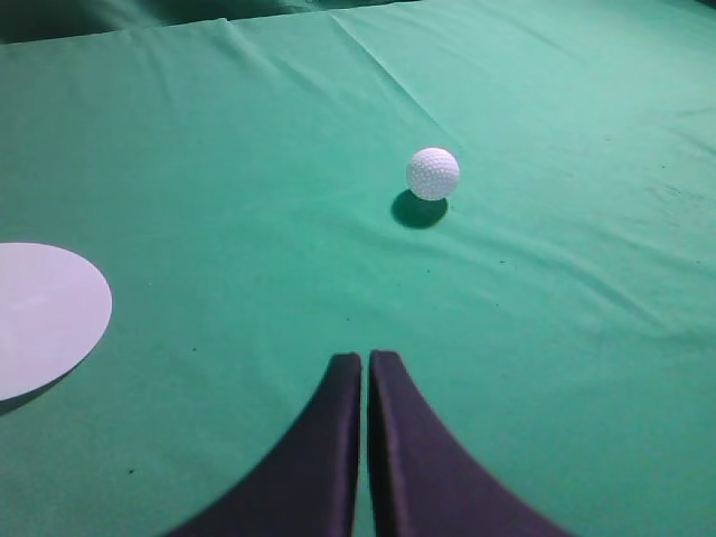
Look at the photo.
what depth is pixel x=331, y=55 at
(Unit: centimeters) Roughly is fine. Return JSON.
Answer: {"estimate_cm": 61}
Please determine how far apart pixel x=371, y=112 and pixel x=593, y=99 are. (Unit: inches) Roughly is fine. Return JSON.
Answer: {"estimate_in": 9}
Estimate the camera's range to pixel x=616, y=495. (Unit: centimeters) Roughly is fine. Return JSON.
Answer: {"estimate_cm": 27}
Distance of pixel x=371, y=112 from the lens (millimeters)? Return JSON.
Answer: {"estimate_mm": 525}
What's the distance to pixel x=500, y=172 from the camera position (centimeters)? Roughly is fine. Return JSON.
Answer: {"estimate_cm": 46}
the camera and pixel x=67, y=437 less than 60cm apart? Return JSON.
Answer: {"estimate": true}
